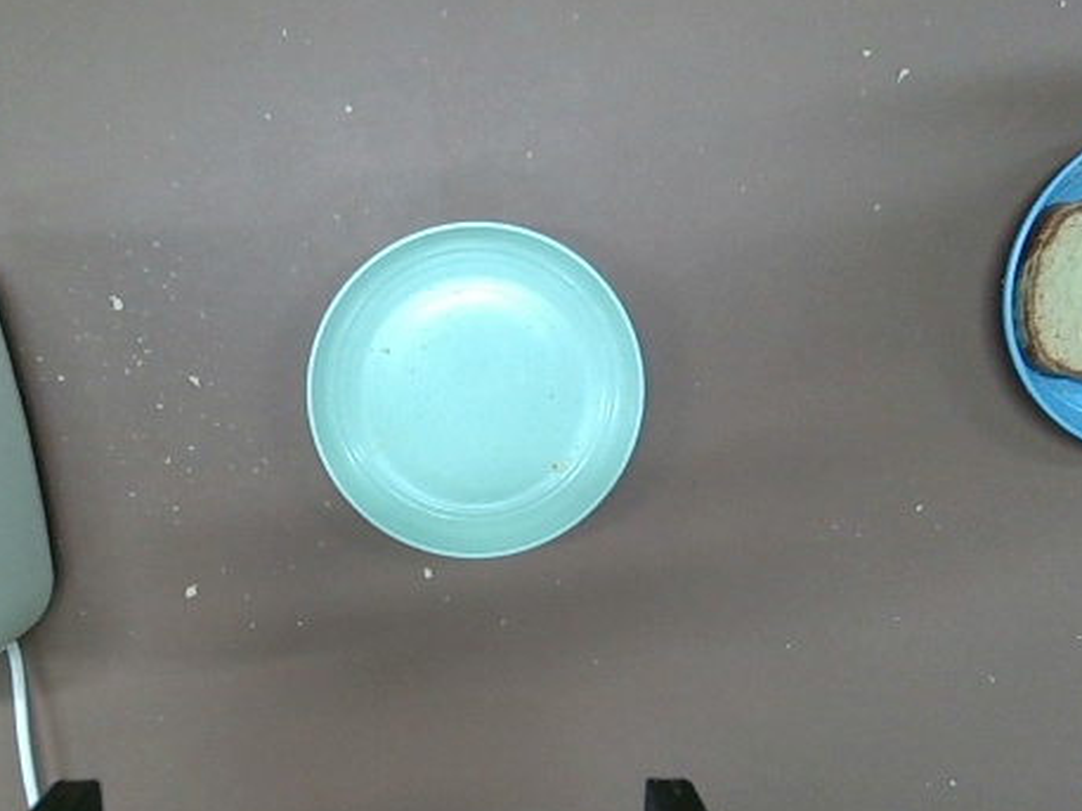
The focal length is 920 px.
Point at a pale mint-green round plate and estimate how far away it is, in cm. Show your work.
Position in the image: (476, 388)
Edge pixels: (356, 510), (595, 271)
Apparent span = √((595 − 356)² + (510 − 271)²) = 338 px
Physical span ≈ 20.0 cm
Depth = focal length × physical span ÷ apparent span = 920 × 20.0 ÷ 338 = 54.4 cm
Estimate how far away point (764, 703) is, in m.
0.59
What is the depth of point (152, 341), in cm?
55.9
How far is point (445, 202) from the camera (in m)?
0.55
